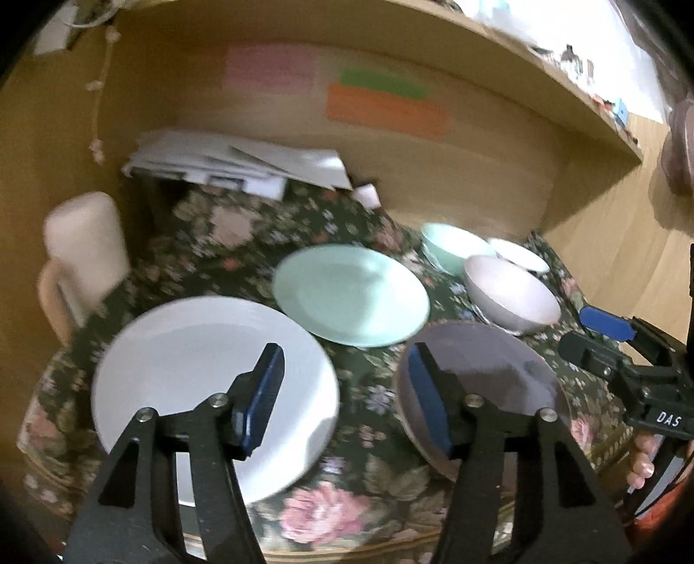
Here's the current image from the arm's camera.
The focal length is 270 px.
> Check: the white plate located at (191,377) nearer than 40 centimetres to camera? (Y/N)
Y.
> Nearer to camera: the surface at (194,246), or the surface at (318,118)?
The surface at (194,246).
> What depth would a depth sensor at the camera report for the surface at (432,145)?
41 centimetres.
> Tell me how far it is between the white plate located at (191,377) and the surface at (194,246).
18 centimetres.
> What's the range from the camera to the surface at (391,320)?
29 centimetres.
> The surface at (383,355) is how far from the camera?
25 centimetres.
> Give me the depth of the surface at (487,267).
37 centimetres.
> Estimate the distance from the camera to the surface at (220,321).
23 centimetres.
